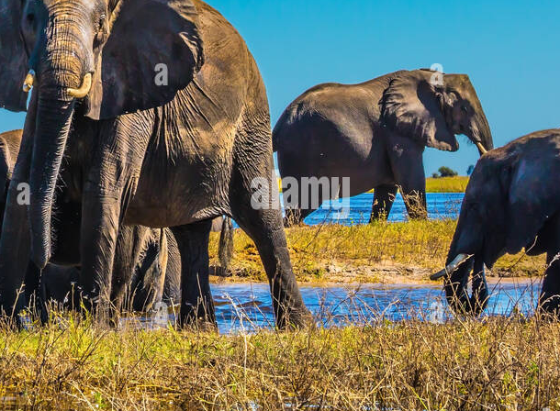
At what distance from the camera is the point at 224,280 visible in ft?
60.6

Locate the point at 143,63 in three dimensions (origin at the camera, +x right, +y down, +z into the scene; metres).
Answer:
(-1.02, -1.06, 10.78)

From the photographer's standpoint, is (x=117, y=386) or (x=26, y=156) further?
(x=26, y=156)

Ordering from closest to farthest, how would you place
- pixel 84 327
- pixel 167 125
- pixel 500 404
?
pixel 500 404 < pixel 84 327 < pixel 167 125

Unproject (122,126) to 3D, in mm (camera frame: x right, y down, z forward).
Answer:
(-1154, -582, 10588)

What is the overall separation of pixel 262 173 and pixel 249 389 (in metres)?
5.32

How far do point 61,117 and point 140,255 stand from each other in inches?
156

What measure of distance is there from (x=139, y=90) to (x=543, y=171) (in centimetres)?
408

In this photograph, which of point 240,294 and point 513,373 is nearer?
point 513,373

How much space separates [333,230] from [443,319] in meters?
11.0

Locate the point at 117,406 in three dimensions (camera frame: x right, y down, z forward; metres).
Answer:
(-0.73, 0.90, 6.43)

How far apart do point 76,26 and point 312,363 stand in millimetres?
3540

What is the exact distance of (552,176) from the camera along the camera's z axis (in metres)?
12.8

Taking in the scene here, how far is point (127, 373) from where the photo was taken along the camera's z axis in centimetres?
748

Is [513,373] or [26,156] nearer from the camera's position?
[513,373]

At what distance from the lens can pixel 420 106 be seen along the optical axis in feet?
90.2

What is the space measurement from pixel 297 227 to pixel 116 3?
11.7 m

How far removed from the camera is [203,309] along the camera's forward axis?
12439 mm

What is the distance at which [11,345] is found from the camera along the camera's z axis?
8202 millimetres

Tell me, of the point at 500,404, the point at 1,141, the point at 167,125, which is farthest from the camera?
the point at 1,141

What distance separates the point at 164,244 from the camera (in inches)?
562

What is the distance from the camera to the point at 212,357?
7.44 metres

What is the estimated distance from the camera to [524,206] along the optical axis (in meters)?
12.9
